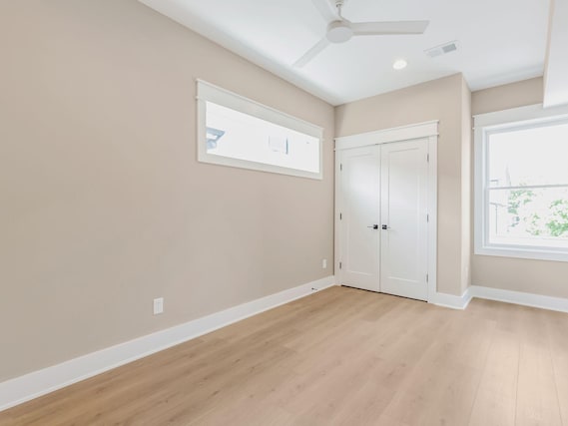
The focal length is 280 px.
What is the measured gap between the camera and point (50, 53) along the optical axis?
2.01m

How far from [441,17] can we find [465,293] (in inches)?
128

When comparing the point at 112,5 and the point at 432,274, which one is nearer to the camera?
the point at 112,5

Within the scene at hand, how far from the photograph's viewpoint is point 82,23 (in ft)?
7.03

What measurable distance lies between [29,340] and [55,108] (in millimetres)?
1578

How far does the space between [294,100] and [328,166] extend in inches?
47.5

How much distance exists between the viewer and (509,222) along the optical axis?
12.4ft

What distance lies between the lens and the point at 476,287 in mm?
3926

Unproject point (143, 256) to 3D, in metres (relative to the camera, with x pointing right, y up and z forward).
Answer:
(-1.19, -0.37, 2.45)

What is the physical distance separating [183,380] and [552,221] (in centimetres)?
458

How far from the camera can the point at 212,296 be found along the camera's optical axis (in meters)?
2.95

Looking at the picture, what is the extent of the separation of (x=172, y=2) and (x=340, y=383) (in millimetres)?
3342

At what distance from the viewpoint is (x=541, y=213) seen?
11.7 feet

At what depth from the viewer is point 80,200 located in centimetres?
213

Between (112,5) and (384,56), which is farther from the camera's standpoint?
(384,56)

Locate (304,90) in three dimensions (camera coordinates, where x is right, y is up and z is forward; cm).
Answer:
(32, 181, 412)

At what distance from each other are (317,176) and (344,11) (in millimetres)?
2251

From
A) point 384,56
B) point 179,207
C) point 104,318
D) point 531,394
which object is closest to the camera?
point 531,394

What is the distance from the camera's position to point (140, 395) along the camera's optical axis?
6.29ft

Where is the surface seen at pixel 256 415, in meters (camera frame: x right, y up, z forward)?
(-0.16, -1.22, 1.69)

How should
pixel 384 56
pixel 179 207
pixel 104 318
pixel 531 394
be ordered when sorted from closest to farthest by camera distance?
1. pixel 531 394
2. pixel 104 318
3. pixel 179 207
4. pixel 384 56

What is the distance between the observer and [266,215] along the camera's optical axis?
11.6 ft
